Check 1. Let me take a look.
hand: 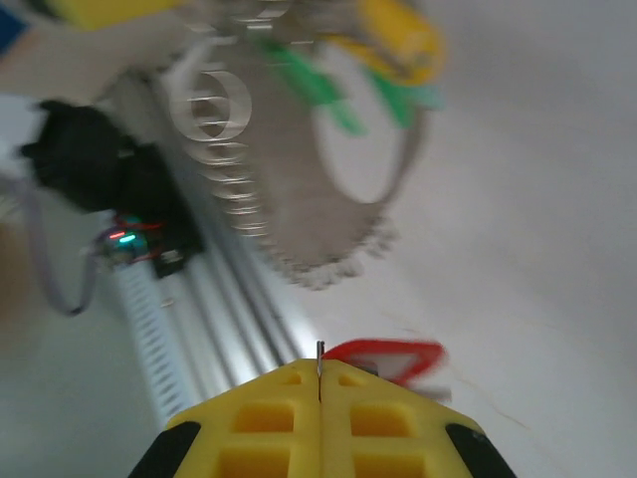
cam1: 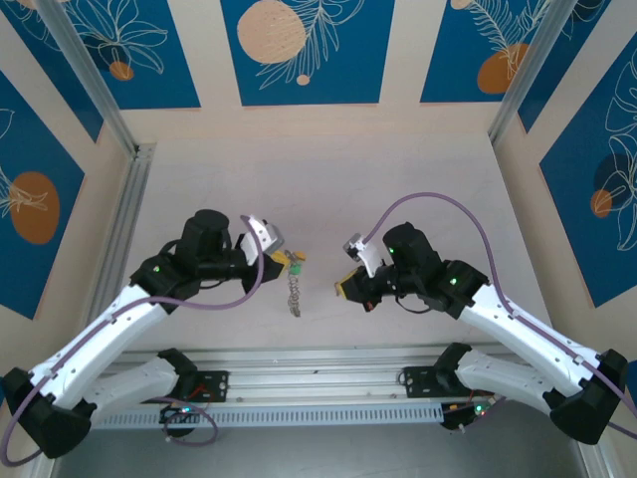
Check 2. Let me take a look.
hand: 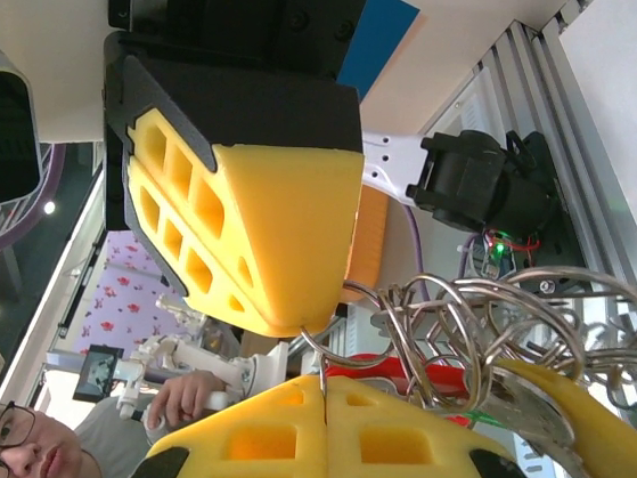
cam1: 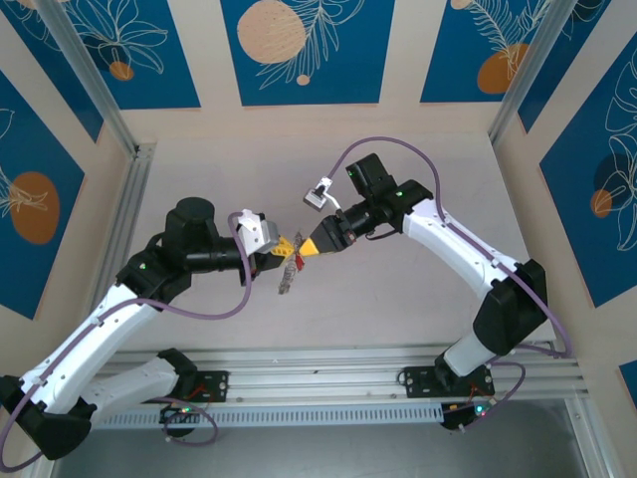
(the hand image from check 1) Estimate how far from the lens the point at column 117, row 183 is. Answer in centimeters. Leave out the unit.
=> 38.5
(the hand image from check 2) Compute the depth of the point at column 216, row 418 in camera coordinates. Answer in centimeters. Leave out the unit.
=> 7.3
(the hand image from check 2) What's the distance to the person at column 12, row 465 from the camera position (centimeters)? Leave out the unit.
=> 58.2
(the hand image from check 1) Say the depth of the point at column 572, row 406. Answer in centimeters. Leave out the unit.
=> 23.1
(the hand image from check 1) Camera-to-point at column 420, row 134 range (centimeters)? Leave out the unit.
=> 34.6
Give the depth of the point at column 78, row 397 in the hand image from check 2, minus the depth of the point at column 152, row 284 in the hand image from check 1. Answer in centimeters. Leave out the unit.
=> 238.3
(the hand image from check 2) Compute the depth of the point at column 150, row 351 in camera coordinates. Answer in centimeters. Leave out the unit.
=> 101.6
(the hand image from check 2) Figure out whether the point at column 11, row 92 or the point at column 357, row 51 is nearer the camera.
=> point at column 11, row 92
